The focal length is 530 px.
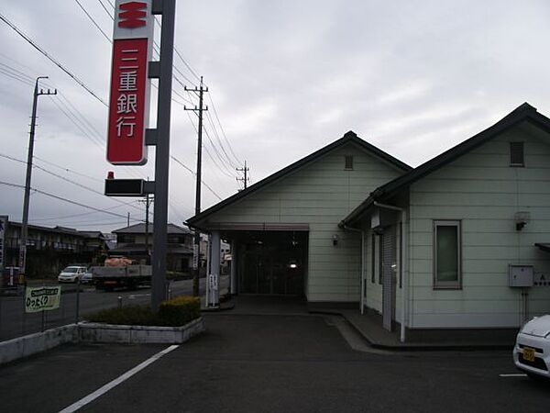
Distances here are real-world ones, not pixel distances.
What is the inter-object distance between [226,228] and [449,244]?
10.2 m

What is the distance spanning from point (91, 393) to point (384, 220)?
836 centimetres

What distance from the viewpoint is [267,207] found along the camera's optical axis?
20.6m

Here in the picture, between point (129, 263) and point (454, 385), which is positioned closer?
point (454, 385)

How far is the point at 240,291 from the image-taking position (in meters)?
29.6

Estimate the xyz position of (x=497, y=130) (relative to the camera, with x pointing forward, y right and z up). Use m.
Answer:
(11.45, 4.79, 1.63)

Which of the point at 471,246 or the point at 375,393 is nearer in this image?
the point at 375,393

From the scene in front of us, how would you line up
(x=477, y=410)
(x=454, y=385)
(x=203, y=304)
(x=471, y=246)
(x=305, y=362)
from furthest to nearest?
(x=203, y=304) → (x=471, y=246) → (x=305, y=362) → (x=454, y=385) → (x=477, y=410)

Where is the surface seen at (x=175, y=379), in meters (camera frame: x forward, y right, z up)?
(8.12, -1.52, -2.64)

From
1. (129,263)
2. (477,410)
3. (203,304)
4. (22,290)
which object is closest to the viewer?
(477,410)

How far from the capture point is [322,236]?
67.0ft

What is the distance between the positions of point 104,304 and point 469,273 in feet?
56.8

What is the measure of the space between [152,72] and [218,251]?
8.64 m

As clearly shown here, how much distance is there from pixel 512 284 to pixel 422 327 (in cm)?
220

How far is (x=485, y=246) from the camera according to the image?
38.9 ft

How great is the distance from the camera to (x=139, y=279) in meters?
39.1

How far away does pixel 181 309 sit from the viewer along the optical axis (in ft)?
41.4

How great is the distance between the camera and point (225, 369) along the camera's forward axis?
9.03 meters

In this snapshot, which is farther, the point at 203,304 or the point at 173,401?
the point at 203,304

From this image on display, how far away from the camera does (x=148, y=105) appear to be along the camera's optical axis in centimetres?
1371

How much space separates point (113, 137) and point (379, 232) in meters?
7.63

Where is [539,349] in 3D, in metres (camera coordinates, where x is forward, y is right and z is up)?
(7.35, 3.66, -1.97)

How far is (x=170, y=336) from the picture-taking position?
1197 centimetres
